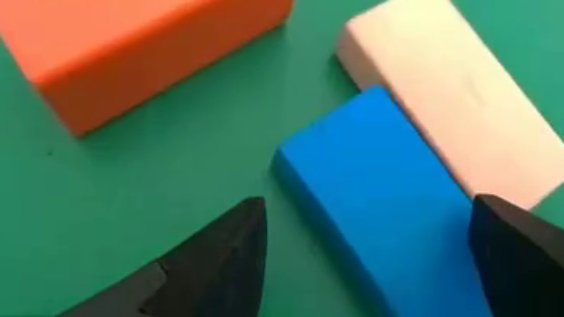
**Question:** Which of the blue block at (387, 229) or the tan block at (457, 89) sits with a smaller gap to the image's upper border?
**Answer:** the tan block

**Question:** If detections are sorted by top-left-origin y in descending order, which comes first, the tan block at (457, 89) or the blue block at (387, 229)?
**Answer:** the blue block

